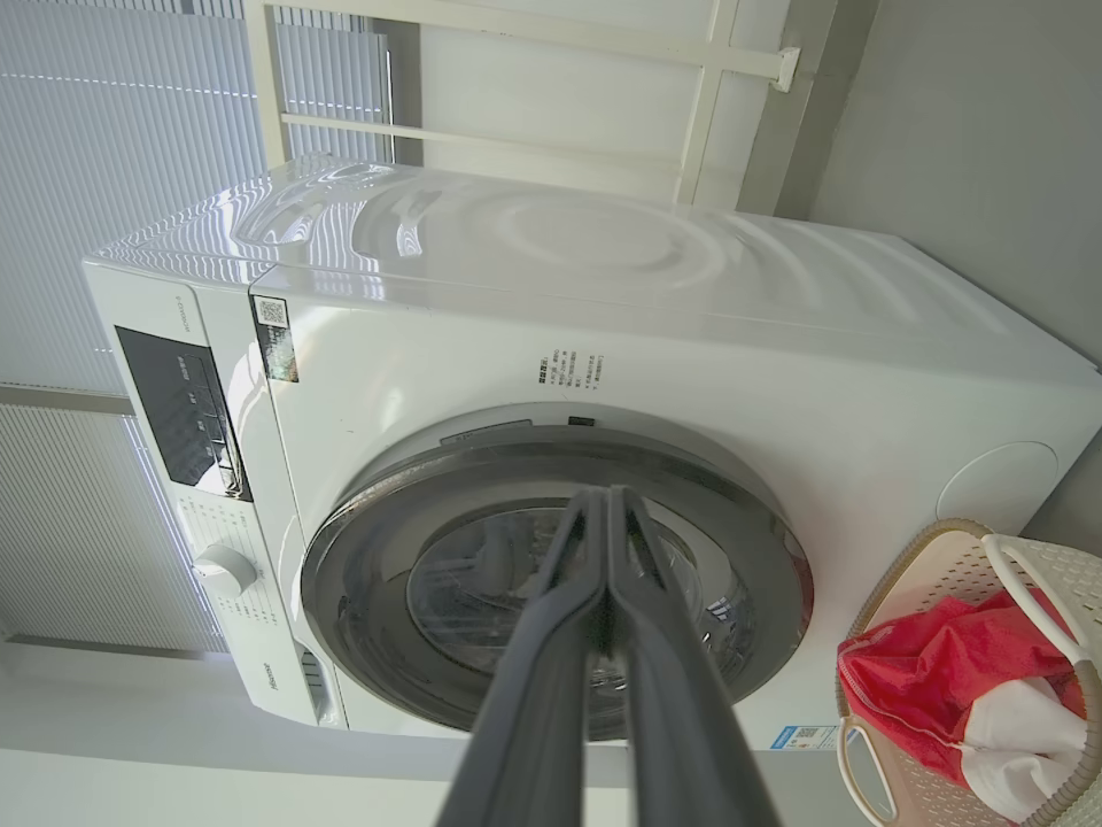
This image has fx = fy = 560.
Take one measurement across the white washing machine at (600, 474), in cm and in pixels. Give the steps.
Physical size ≈ 77.8 cm
Endpoints: (140, 420), (1023, 524)
Apparent size = √((1023 - 140)² + (524 - 420)²) = 889 px
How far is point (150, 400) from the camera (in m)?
0.438
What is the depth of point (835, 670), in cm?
64.9
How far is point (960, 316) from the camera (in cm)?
53.6
